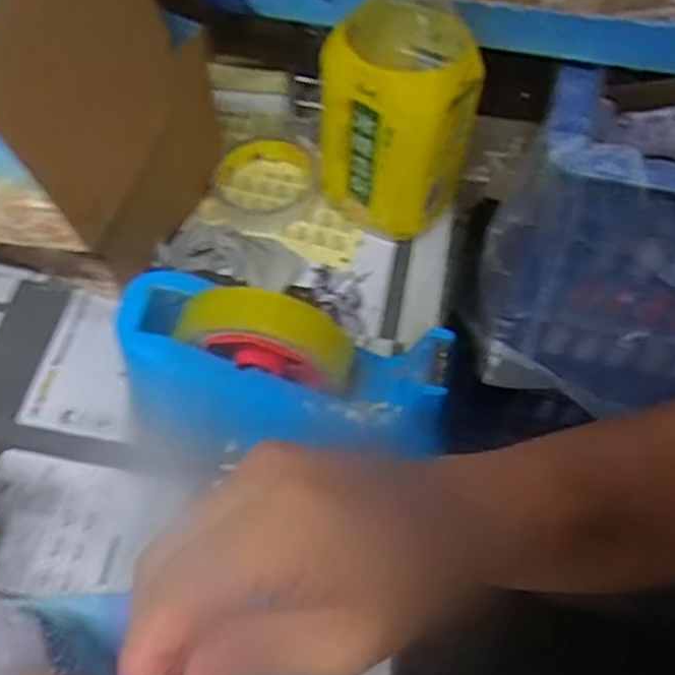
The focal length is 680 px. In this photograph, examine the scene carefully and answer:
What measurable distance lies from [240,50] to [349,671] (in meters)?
0.572

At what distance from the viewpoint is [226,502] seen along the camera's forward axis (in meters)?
0.192

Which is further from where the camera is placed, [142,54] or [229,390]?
[142,54]

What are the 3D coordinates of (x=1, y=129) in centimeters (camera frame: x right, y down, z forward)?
(-16.9, -10.4, 34.4)

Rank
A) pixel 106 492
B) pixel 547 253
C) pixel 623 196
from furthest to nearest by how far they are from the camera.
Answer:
pixel 547 253 > pixel 623 196 > pixel 106 492

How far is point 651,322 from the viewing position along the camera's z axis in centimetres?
58.2

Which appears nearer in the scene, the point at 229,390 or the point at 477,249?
the point at 229,390

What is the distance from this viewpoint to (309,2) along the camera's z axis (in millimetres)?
509

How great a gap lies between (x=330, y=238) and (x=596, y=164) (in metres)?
0.198

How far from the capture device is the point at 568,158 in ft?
1.521

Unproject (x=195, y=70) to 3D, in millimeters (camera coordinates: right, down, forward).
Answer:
(-104, -191, 510)

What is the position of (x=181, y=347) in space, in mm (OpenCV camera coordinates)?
(-86, 6, 370)

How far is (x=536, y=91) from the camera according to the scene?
0.625m

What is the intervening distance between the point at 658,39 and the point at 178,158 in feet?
1.097

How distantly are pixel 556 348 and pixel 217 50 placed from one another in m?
0.409

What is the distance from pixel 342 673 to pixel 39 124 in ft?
1.076

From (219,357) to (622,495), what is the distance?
21.1cm

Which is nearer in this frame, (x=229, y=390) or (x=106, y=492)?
(x=229, y=390)

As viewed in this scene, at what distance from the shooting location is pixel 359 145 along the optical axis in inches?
19.23

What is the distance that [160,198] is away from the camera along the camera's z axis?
0.518 meters

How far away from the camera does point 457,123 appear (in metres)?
0.481

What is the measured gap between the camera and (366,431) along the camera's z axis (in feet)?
1.289

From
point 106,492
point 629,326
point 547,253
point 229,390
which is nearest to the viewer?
point 229,390
